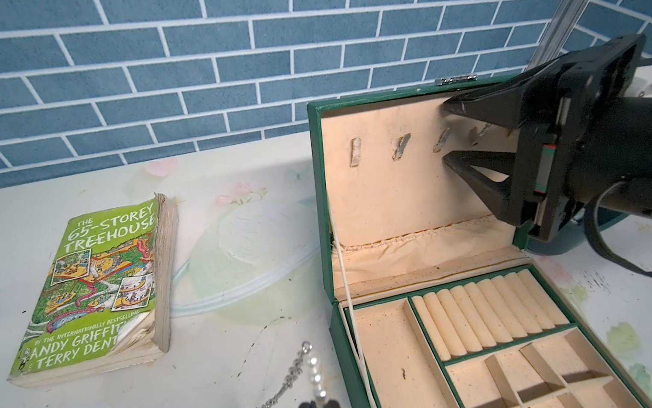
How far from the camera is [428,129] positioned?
0.778ft

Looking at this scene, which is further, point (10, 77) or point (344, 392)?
point (10, 77)

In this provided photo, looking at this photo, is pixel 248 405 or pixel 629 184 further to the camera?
pixel 248 405

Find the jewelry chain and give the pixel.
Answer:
(315, 374)

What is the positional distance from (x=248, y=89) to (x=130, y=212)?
26.8 cm

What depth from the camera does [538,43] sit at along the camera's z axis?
0.700m

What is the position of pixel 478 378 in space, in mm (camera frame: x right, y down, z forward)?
(133, 143, 238)

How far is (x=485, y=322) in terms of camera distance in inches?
10.25

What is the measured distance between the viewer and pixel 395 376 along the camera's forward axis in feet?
0.743

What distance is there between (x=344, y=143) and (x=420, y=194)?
0.093 m

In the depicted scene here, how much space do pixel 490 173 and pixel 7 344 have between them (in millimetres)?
504

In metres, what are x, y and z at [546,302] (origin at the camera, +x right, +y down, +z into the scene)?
(0.213, 0.090, 0.274)

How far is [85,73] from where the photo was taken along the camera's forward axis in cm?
41.8

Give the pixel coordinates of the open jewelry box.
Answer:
(397, 198)

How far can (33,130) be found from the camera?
0.433 metres

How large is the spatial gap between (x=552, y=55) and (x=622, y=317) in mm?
568

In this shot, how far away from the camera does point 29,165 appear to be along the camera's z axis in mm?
455

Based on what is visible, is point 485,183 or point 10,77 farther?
point 10,77

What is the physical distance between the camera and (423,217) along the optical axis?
0.278 m
